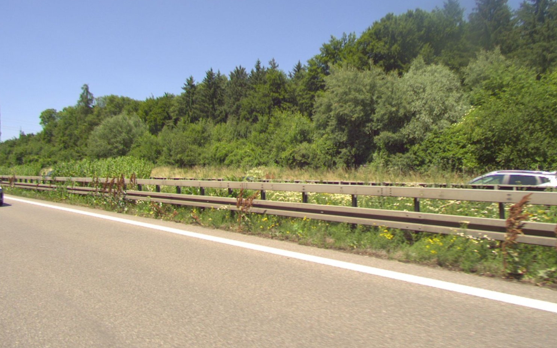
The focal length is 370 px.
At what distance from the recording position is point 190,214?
1056cm

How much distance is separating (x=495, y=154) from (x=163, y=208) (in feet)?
93.3

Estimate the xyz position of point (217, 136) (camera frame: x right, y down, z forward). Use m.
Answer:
(-10.30, -6.21, 63.23)

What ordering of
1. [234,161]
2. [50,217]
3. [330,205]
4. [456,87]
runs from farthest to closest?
[234,161]
[456,87]
[50,217]
[330,205]

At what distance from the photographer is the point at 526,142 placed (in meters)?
28.6

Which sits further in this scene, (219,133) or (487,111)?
(219,133)

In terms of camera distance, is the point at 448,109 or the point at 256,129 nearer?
the point at 448,109

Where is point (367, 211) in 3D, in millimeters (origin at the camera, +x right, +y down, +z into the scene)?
(1636, 676, 6841)

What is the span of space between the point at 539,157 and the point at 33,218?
32.3 metres

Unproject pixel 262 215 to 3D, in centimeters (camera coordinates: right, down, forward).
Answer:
(-38, 99, 929)

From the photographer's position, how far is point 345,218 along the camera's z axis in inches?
282

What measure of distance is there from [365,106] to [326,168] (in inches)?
315

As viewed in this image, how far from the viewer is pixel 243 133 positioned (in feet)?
202

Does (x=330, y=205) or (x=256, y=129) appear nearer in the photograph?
(x=330, y=205)

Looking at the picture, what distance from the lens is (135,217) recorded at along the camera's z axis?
11.9m

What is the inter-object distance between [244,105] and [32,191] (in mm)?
52632

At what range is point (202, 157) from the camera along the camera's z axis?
58.1 metres

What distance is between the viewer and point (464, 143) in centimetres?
3207

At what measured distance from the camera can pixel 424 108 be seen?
3598 centimetres

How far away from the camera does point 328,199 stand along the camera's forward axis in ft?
30.2

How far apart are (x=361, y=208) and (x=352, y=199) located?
0.71 metres

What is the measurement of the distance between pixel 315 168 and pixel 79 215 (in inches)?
1346

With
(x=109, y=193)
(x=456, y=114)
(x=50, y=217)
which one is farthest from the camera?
(x=456, y=114)
